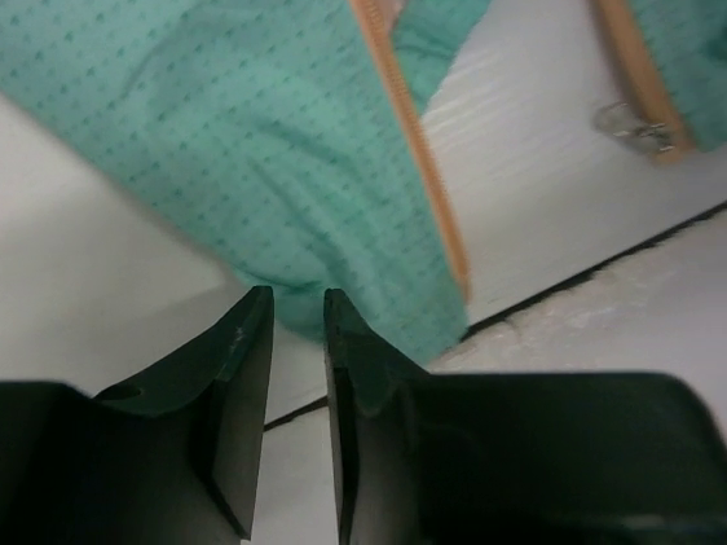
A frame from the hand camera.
* **fingertip distance (the orange zipper tape at x=362, y=0) (centimeters):** 8.8
